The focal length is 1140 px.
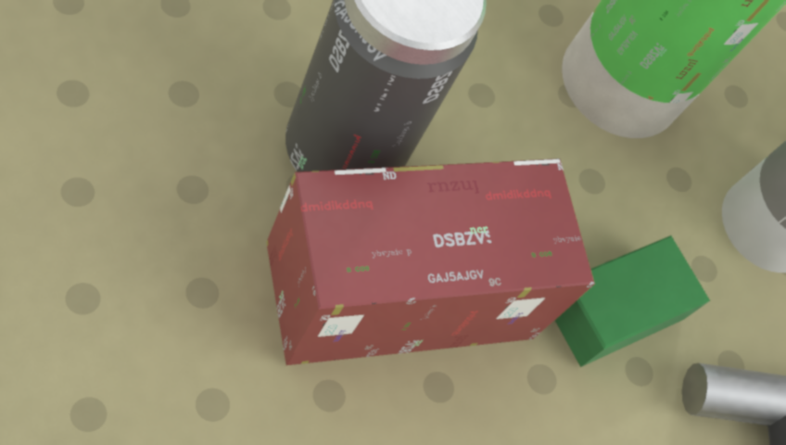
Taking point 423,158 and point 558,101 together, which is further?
point 558,101

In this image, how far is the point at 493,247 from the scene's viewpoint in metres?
0.510

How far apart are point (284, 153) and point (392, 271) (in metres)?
0.128

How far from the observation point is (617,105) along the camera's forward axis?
632 mm

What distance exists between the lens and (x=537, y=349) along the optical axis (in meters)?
0.582

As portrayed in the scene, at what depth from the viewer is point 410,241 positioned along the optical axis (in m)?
0.500

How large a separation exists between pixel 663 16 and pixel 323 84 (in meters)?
0.180

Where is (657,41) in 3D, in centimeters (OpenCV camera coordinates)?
(13.5, -9.3, 58.2)

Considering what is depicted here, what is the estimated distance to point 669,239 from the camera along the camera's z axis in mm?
595

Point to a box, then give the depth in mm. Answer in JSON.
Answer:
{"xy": [424, 258], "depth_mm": 499}

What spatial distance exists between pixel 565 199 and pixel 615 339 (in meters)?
0.080

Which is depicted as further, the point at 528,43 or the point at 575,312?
the point at 528,43

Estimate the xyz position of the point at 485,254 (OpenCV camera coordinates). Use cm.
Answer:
(4.1, 1.4, 50.8)

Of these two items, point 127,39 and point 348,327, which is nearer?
point 348,327

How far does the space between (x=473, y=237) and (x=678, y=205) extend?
18.5cm

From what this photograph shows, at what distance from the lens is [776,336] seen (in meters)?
0.625

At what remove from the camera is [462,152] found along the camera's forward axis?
24.48 inches

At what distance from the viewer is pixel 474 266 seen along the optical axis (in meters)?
0.504
